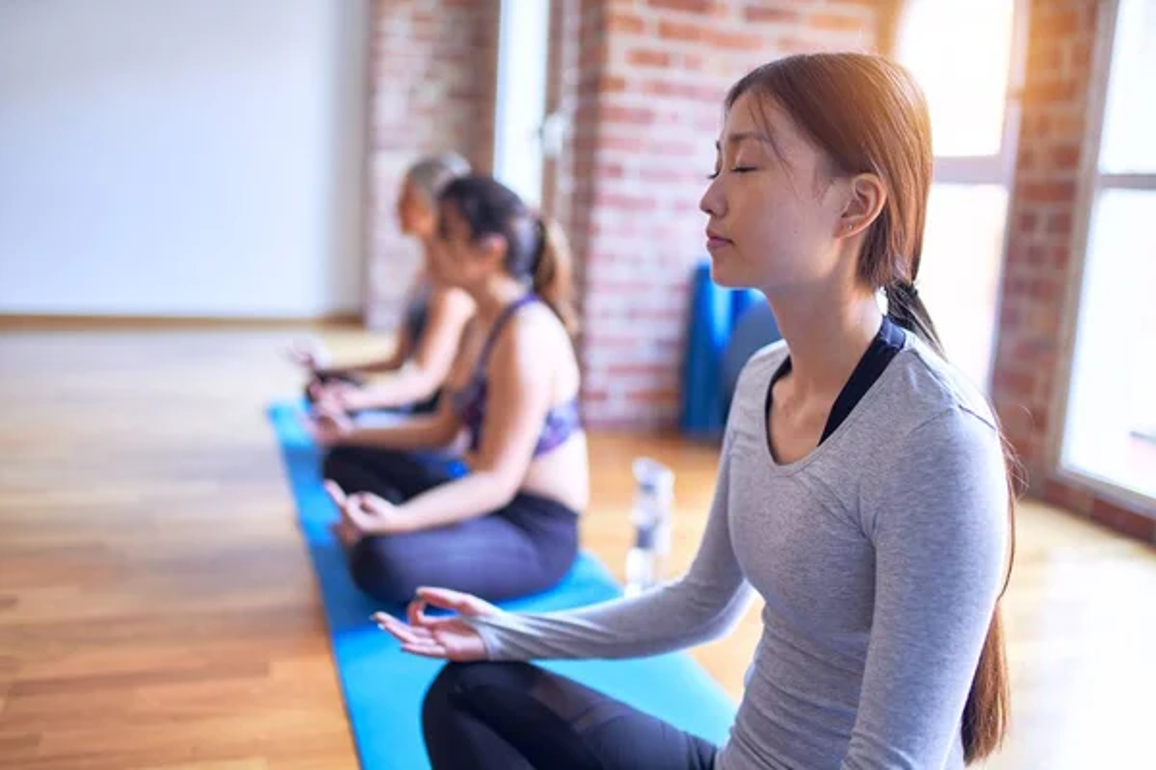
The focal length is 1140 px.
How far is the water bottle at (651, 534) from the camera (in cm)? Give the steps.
Opposite edges: (652, 458), (642, 592)
True size ≈ 30.8 cm
Size in the image = √((652 - 642)² + (592 - 458)²) = 134 px
Depth = focal length · true size / size in the image = 1140 · 30.8 / 134 = 262.0 cm
